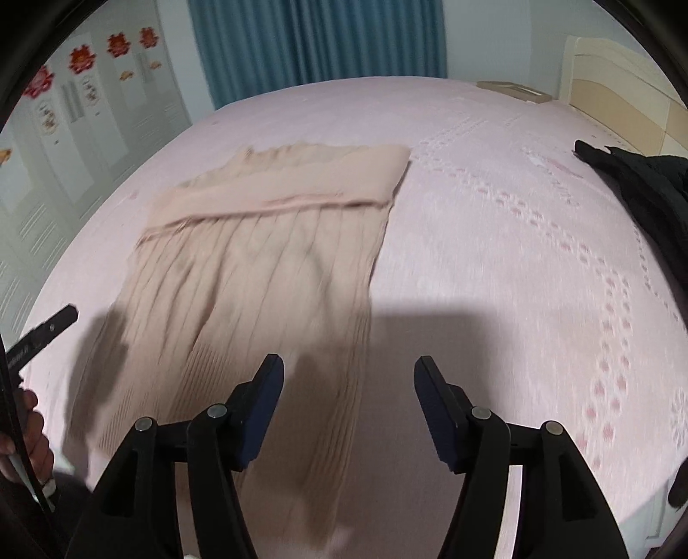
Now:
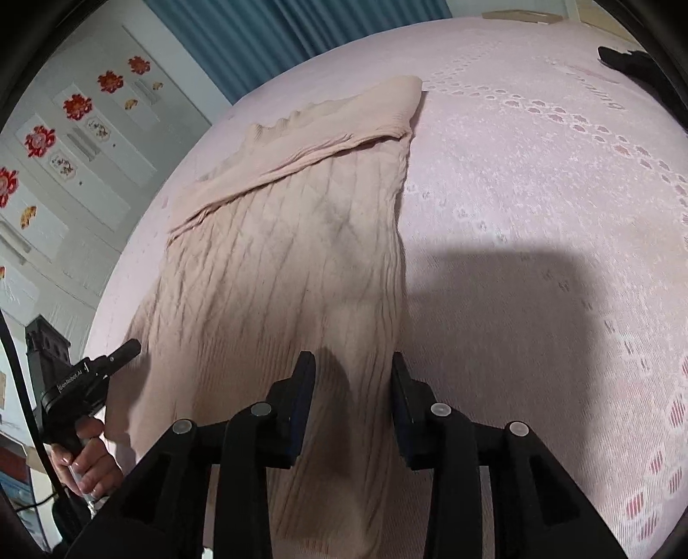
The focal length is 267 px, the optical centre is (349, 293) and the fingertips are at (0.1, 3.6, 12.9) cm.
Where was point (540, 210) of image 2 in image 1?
[485, 293]
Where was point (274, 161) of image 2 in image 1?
[264, 195]
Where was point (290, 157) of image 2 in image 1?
[281, 196]
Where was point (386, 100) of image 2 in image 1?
[377, 166]
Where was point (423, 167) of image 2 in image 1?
[398, 237]
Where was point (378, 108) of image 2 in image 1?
[368, 172]
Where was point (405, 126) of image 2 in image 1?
[388, 195]
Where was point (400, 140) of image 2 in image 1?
[382, 209]
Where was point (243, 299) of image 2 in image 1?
[228, 319]
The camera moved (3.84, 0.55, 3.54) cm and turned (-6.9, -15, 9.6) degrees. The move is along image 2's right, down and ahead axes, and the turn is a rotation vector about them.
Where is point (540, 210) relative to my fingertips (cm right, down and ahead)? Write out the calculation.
Same point in image 1: (485, 293)
Lens distortion: too large to triangulate
Depth ≈ 12.7 cm
Right of the camera ≈ 11.8 cm
Down from the camera ≈ -5.1 cm
From the fingertips = (right, down, depth) − fingertips = (11.8, -5.1, 12.7) − (0.1, 3.6, 12.9) = (11.7, -8.7, -0.2) cm
Is that point where the fingertips would close? no
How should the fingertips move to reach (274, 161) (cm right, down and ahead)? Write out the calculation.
Same point in image 1: (264, 195)
Lens distortion: significant, but it mostly cancels in the depth
Without the rotation = (264, 195) rotated by (6.9, 15, -9.6) degrees = (317, 173)
Disparity in x = 317 − 274 = 43 px
Pixels from centre = 317 − 349 = -32 px
Depth = (focal length × move right − pixels from centre × move ahead) / disparity = (267 × 3.84 − (-32) × 3.54) / 43 = (1025.28 − (-113.28)) / 43 = 1138.56 / 43 = 26.5 cm
Right of the camera ≈ -8.4 cm
Down from the camera ≈ -14.8 cm
From the fingertips = (right, down, depth) − fingertips = (-8.4, -14.8, 26.5) − (0.1, 3.6, 12.9) = (-8.5, -18.4, 13.6) cm
Is that point where the fingertips would close? no
